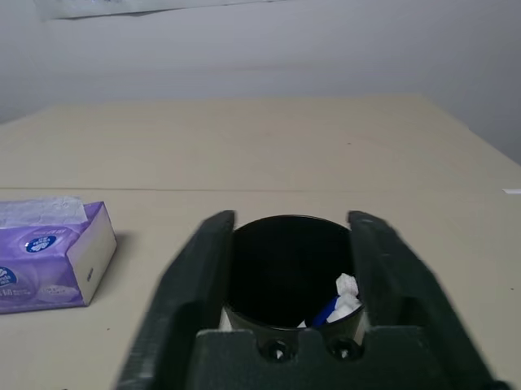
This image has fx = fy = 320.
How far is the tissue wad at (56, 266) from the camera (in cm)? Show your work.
Physical span ≈ 7.4 cm
Edge pixels: (53, 226), (60, 307)
Apparent span = √((60 - 53)² + (307 - 226)²) = 81 px
Depth = focal length · physical span / apparent span = 320 · 7.4 / 81 = 29.2 cm
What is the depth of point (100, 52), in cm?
124.6
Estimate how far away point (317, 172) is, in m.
0.518
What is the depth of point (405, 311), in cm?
8.0
